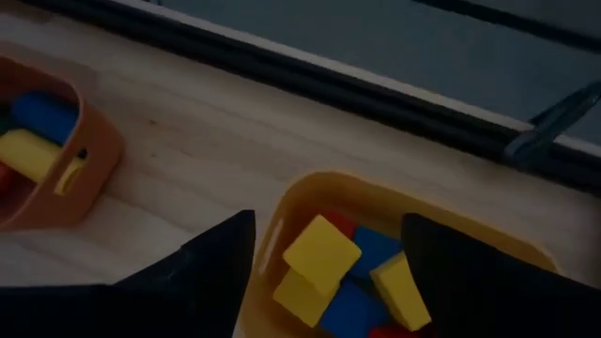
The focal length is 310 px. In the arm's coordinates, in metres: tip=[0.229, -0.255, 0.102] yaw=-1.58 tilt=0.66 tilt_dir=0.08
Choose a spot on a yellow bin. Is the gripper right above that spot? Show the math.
Yellow bin: pixel (377, 206)
Where the gripper would land: (330, 236)
Offset right in the image ≈ 0.029 m
Offset up in the image ≈ 0.019 m
Image right, in the arm's axes = (cos(yaw), sin(yaw)) = (cos(-1.58), sin(-1.58)) = (-0.009, -1.000)
Image up, in the arm's axes = (-sin(yaw), cos(yaw)) = (1.000, -0.009)
Move = offset right × image right + offset up × image up = 0.029 × (-0.009, -1.000) + 0.019 × (1.000, -0.009) = (0.019, -0.029) m
Target = tip + move = (0.229, -0.255) + (0.019, -0.029) = (0.248, -0.284) m
Distance to move = √(0.019² + (-0.029)²) = 0.035 m
Lined up (within 0.02 m)? 0.035 ≥ 0.02, so no
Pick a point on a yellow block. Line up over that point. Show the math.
Yellow block: pixel (322, 254)
Where the gripper would land: (330, 236)
Offset right in the image ≈ -0.004 m
Offset up in the image ≈ -0.010 m
Image right, in the arm's axes = (cos(yaw), sin(yaw)) = (cos(-1.58), sin(-1.58)) = (-0.009, -1.000)
Image up, in the arm's axes = (-sin(yaw), cos(yaw)) = (1.000, -0.009)
Move = offset right × image right + offset up × image up = -0.004 × (-0.009, -1.000) + (-0.010) × (1.000, -0.009) = (-0.010, 0.004) m
Target = tip + move = (0.229, -0.255) + (-0.010, 0.004) = (0.219, -0.251) m
Distance to move = √((-0.010)² + 0.004²) = 0.011 m
Lined up already (within 0.02 m)? 0.011 < 0.02, so yes
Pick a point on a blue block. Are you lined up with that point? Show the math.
Blue block: pixel (380, 247)
Where the gripper would land: (330, 236)
Offset right in the image ≈ 0.031 m
Offset up in the image ≈ -0.005 m
Image right, in the arm's axes = (cos(yaw), sin(yaw)) = (cos(-1.58), sin(-1.58)) = (-0.009, -1.000)
Image up, in the arm's axes = (-sin(yaw), cos(yaw)) = (1.000, -0.009)
Move = offset right × image right + offset up × image up = 0.031 × (-0.009, -1.000) + (-0.005) × (1.000, -0.009) = (-0.005, -0.031) m
Target = tip + move = (0.229, -0.255) + (-0.005, -0.031) = (0.224, -0.286) m
Distance to move = √((-0.005)² + (-0.031)²) = 0.031 m
Lined up (within 0.02 m)? 0.031 ≥ 0.02, so no
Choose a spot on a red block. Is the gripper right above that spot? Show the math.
Red block: pixel (347, 224)
Where the gripper would land: (330, 236)
Offset right in the image ≈ 0.012 m
Offset up in the image ≈ 0.009 m
Image right, in the arm's axes = (cos(yaw), sin(yaw)) = (cos(-1.58), sin(-1.58)) = (-0.009, -1.000)
Image up, in the arm's axes = (-sin(yaw), cos(yaw)) = (1.000, -0.009)
Move = offset right × image right + offset up × image up = 0.012 × (-0.009, -1.000) + 0.009 × (1.000, -0.009) = (0.009, -0.012) m
Target = tip + move = (0.229, -0.255) + (0.009, -0.012) = (0.238, -0.267) m
Distance to move = √(0.009² + (-0.012)²) = 0.015 m
Lined up (within 0.02 m)? 0.015 < 0.02, so yes
